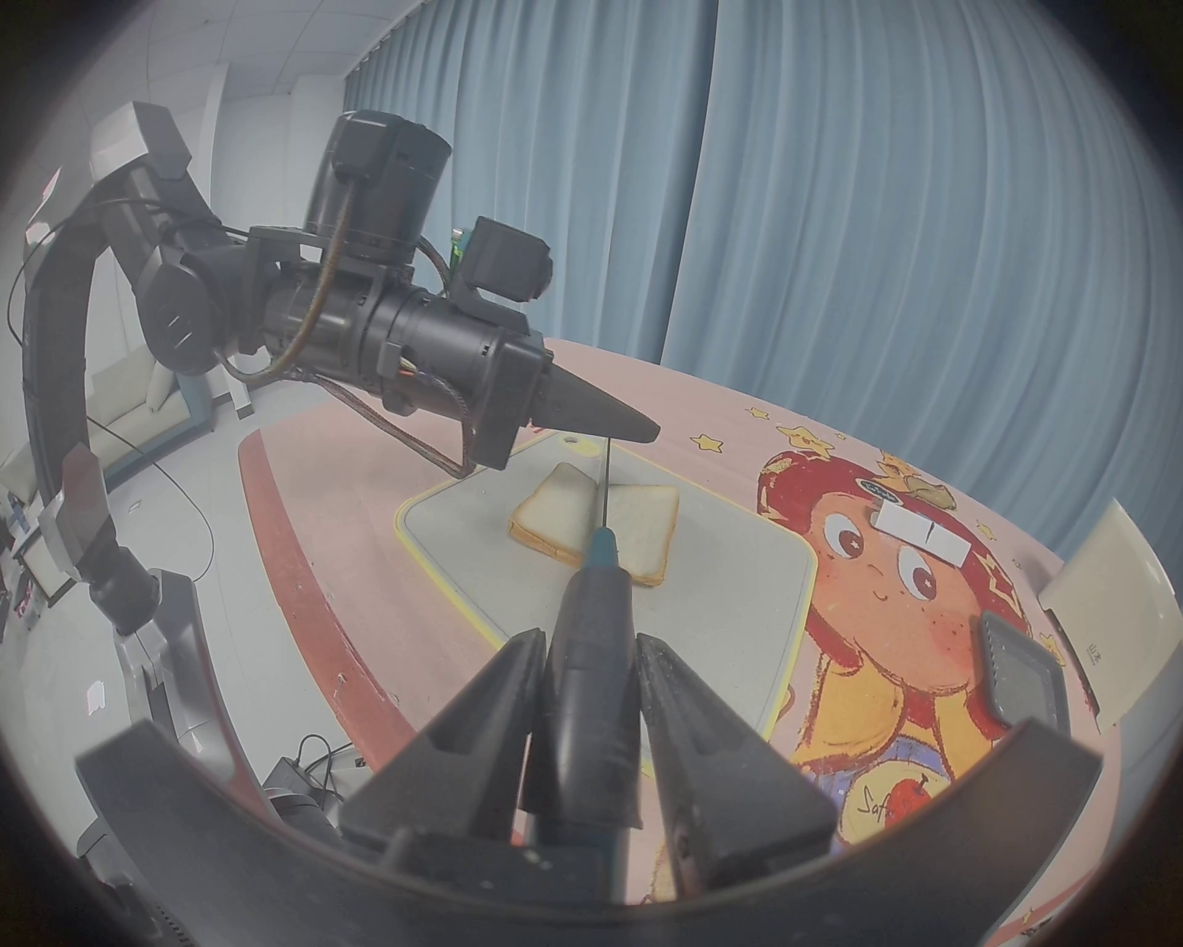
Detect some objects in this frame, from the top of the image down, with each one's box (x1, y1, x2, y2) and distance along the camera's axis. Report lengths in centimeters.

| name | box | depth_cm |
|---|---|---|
| gray cutting board | [397, 433, 816, 736] | 17.5 |
| bread slice | [509, 463, 679, 586] | 20.1 |

